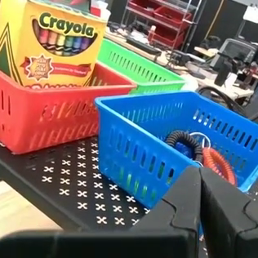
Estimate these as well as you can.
| camera range to the point at <137, 3> | 4.908 m. |
| point-to-point distance the point at <125, 183>–the blue basket at <141, 149> | 0.037 m. |
| the blue basket at <141, 149> distance from viewpoint | 0.165 m. |
